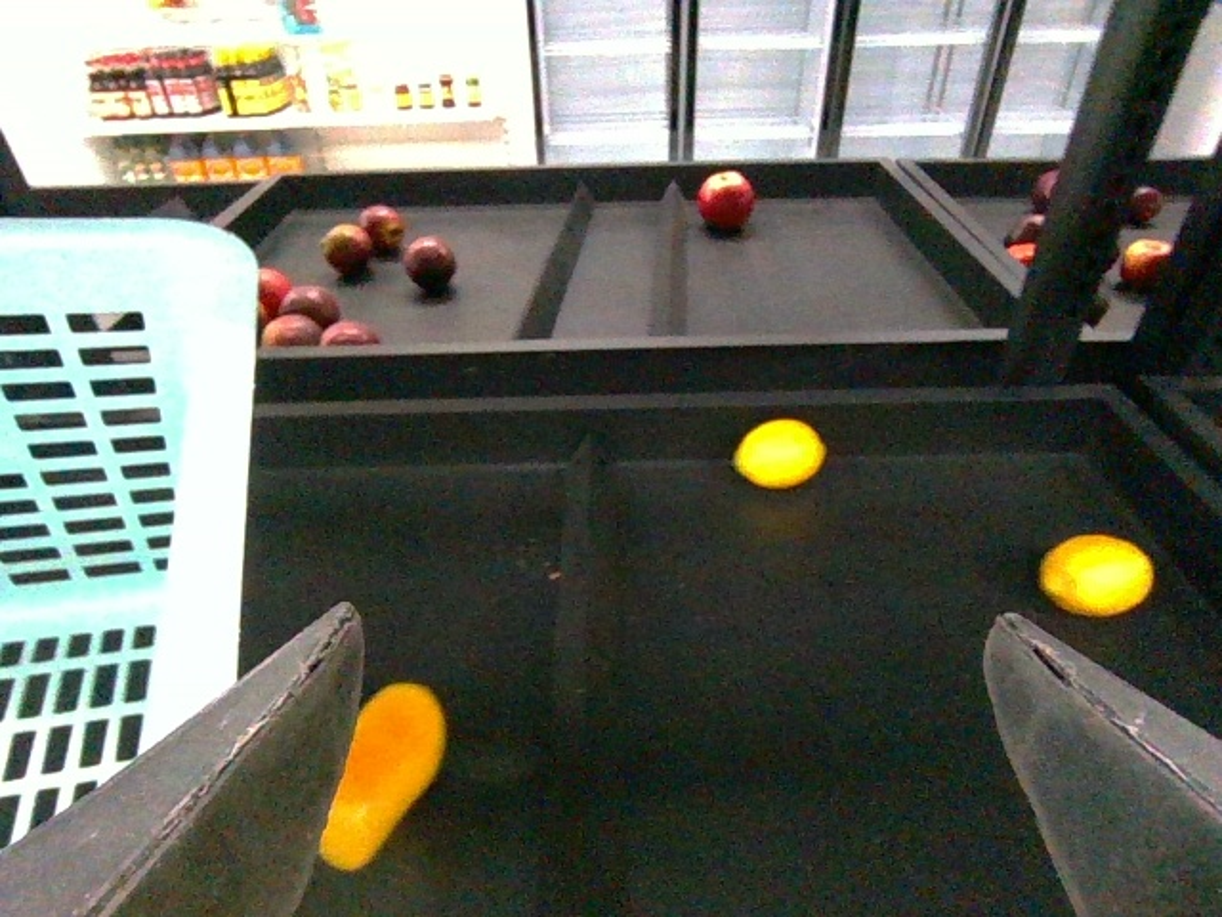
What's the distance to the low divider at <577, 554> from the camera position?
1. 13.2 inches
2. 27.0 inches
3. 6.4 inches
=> 2
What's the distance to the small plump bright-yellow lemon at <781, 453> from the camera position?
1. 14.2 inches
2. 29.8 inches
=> 2
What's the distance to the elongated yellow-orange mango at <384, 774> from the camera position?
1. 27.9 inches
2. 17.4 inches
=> 2
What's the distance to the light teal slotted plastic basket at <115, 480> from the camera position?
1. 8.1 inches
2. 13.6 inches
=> 2
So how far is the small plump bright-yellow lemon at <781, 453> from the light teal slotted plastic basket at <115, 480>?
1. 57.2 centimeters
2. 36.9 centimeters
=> 1
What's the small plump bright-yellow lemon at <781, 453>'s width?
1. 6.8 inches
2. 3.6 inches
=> 2
